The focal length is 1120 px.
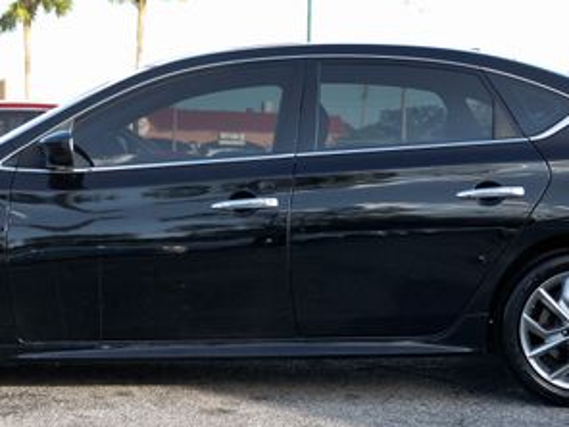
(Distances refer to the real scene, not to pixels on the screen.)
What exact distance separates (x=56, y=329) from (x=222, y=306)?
2.47ft

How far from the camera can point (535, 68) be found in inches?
213

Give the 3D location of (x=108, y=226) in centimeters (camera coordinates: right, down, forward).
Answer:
(-79, 6, 501)

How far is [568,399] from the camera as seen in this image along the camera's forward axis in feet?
16.6

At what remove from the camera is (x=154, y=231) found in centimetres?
500

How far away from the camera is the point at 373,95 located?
5.27 metres

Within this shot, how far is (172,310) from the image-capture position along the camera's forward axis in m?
5.01

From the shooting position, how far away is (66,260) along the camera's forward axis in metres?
4.99

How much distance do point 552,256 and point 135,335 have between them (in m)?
1.94

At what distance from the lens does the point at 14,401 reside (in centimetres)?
508

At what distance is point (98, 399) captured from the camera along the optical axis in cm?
514

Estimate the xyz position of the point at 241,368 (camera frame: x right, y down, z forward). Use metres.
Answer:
(-0.23, 0.82, 5.94)

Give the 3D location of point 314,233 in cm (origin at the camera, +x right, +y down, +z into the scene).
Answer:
(13, 9, 505)

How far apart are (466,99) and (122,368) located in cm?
230

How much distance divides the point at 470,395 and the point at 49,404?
6.46ft

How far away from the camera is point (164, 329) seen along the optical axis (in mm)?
5024

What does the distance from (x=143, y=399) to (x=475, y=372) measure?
6.00 ft

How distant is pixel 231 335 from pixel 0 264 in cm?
109

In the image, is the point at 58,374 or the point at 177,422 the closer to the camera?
the point at 177,422
